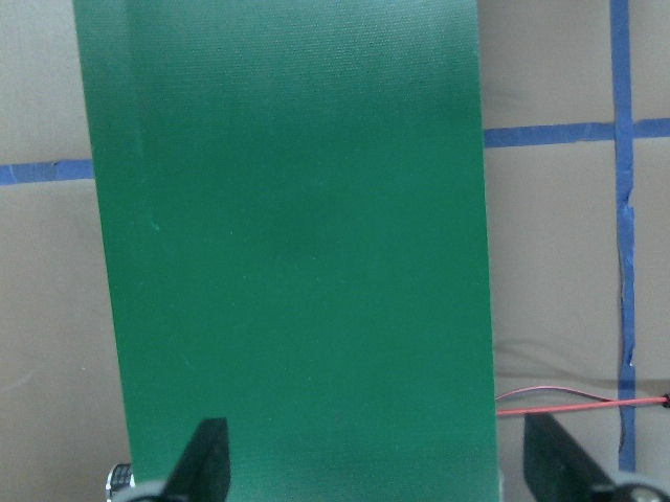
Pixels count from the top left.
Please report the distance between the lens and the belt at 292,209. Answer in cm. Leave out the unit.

18.7

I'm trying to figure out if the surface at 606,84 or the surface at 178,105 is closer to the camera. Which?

surface at 178,105

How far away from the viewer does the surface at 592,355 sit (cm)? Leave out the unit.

27.0

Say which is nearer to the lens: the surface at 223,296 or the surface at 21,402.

surface at 223,296

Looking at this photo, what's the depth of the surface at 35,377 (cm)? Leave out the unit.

26.5

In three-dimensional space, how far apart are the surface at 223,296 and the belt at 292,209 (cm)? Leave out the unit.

4.3

